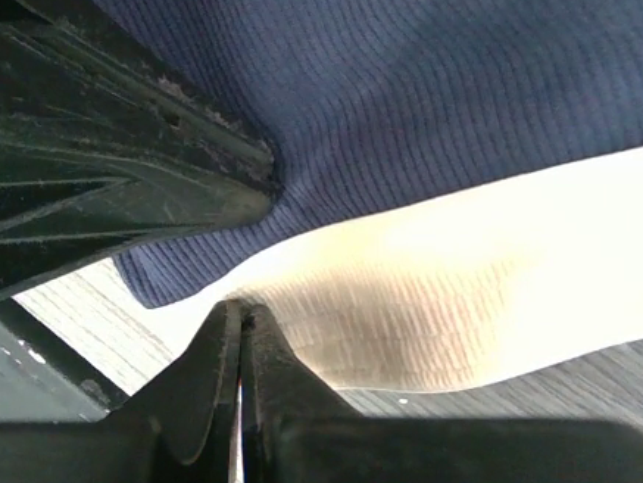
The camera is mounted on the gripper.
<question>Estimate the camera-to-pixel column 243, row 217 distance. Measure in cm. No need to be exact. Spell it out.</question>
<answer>thirteen centimetres</answer>
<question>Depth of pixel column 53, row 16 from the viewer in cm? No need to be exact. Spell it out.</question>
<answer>nine centimetres</answer>
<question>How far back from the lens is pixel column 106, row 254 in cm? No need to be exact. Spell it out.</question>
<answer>twelve centimetres</answer>
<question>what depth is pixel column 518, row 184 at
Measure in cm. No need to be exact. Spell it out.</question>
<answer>twelve centimetres</answer>
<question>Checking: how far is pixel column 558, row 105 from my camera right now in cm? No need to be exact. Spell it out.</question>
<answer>eleven centimetres</answer>
